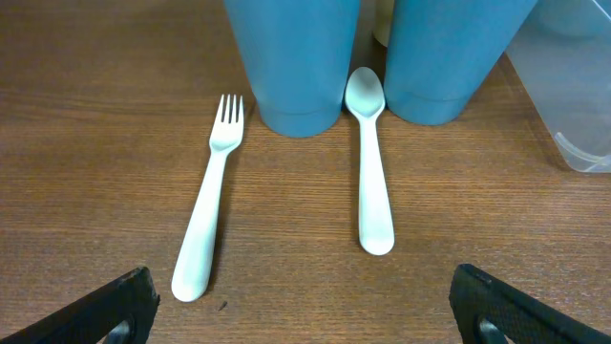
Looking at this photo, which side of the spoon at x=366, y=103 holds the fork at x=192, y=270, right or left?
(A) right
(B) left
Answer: B
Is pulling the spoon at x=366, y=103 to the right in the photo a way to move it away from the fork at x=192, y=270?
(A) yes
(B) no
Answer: A
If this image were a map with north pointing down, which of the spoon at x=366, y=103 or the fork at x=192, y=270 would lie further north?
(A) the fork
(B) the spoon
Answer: A
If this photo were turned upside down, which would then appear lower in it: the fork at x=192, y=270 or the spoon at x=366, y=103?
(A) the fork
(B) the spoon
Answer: B
